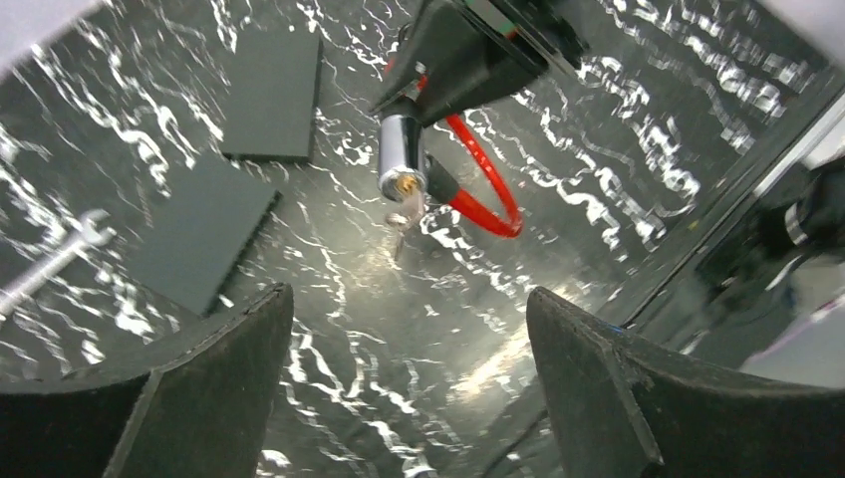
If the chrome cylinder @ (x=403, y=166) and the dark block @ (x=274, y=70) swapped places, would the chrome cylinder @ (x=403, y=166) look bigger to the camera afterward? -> no
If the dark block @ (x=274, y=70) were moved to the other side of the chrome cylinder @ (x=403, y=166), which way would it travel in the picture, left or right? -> right
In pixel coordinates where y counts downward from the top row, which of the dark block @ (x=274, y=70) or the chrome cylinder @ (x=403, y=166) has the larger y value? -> the chrome cylinder
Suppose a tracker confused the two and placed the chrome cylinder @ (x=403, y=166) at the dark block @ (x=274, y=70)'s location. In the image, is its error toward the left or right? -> left
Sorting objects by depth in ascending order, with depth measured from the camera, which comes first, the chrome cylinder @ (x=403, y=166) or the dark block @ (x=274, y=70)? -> the chrome cylinder
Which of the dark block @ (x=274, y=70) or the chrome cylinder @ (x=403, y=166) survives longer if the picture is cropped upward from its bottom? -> the dark block
